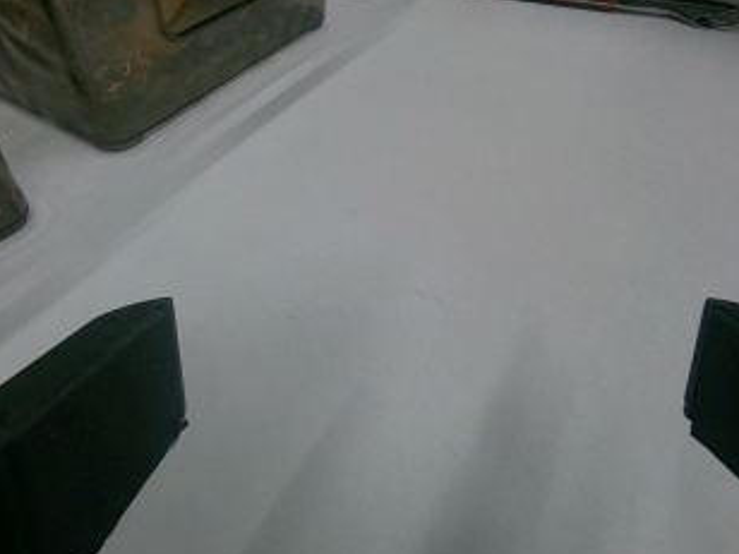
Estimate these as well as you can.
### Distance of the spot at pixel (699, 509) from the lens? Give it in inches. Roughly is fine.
approx. 5 in

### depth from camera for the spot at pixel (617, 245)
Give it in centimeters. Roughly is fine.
approx. 20 cm

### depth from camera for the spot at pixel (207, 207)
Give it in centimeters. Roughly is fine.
approx. 19 cm

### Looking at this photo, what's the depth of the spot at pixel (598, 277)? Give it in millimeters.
approx. 185 mm

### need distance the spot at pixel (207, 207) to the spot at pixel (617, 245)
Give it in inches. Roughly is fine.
approx. 6 in

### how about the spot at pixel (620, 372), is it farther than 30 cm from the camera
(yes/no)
no

